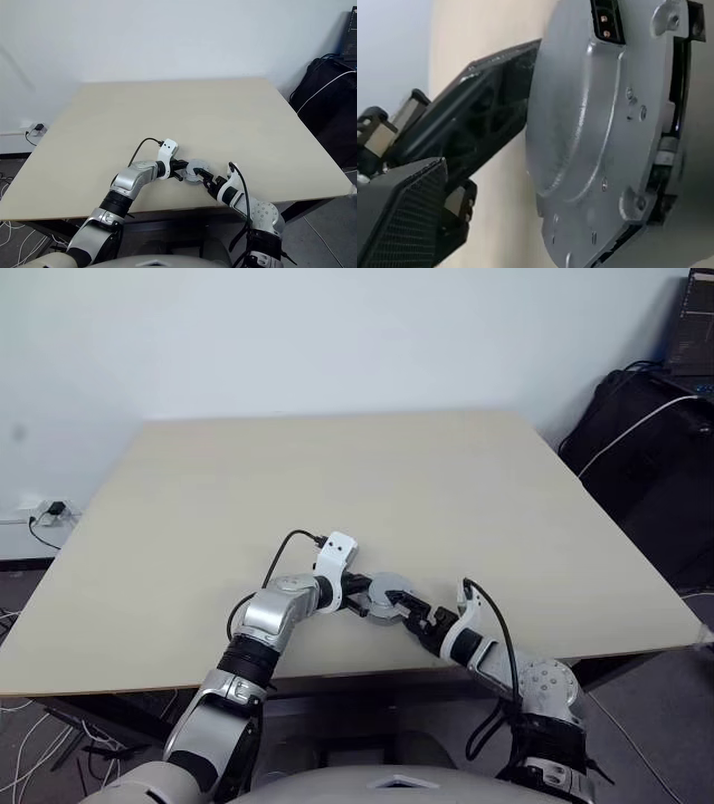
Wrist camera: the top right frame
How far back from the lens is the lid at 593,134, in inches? About 3.6 in.
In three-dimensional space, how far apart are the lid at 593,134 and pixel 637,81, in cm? About 1.6 cm.
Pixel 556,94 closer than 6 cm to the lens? No.
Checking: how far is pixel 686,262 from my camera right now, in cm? About 9.1 cm.
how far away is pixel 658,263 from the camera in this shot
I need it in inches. About 3.5 in.
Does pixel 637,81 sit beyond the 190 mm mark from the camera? No.
